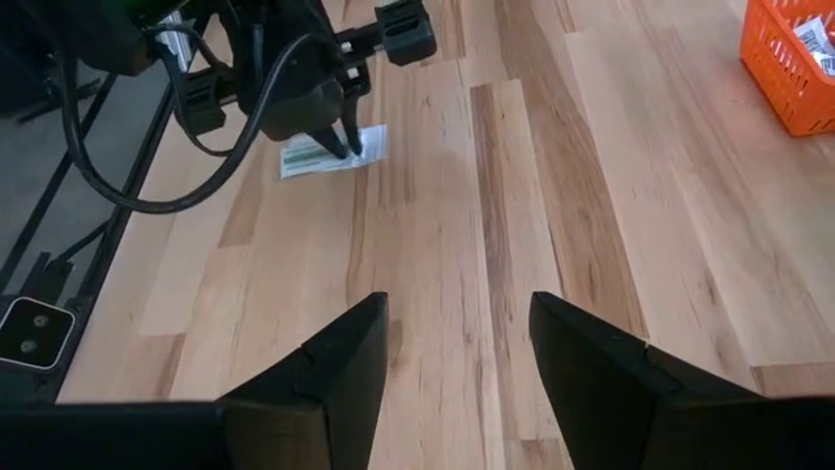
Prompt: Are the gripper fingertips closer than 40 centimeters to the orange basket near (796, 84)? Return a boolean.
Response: True

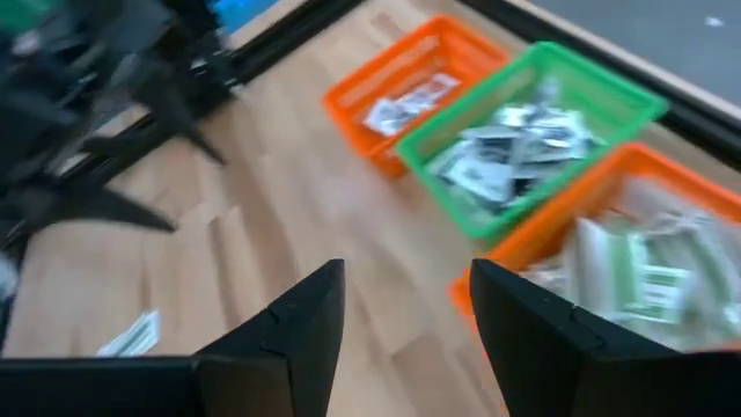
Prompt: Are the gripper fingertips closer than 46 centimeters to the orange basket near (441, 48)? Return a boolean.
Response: True

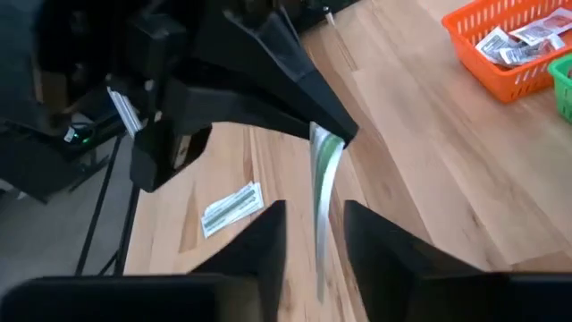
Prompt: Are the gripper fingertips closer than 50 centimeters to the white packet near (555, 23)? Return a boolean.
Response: True

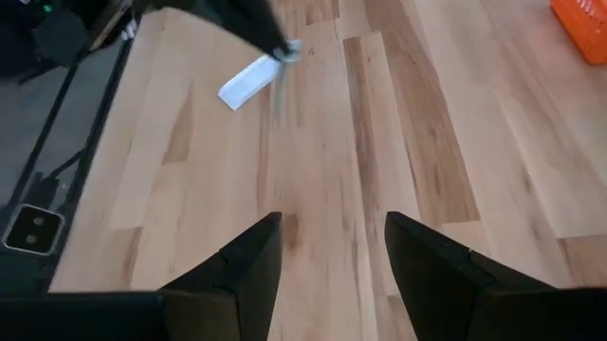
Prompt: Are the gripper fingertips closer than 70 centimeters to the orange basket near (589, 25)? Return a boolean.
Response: True

